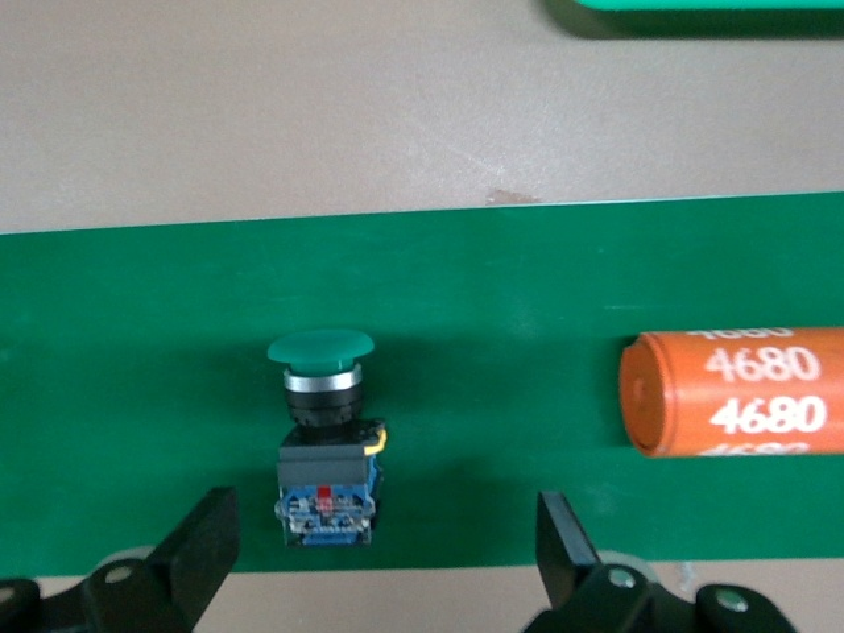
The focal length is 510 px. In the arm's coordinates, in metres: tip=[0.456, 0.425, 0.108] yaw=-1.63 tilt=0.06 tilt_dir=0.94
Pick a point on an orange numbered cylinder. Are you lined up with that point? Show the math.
Orange numbered cylinder: pixel (739, 392)
Going straight down, the gripper lands at: (403, 456)
Error right in the picture ≈ 0.113 m
Error up in the picture ≈ 0.034 m
Picture right, in the arm's axes = (cos(yaw), sin(yaw)) = (cos(-1.63), sin(-1.63)) = (-0.059, -0.998)
Picture up, in the arm's axes = (-sin(yaw), cos(yaw)) = (0.998, -0.059)
Move = error right × picture right + error up × picture up = 0.113 × (-0.059, -0.998) + 0.034 × (0.998, -0.059) = (0.027, -0.115) m
Target = tip + move = (0.456, 0.425) + (0.027, -0.115) = (0.483, 0.310) m
Length of the move = √(0.027² + (-0.115)²) = 0.118 m
Lined up (within 0.02 m)? 0.118 ≥ 0.02, so no
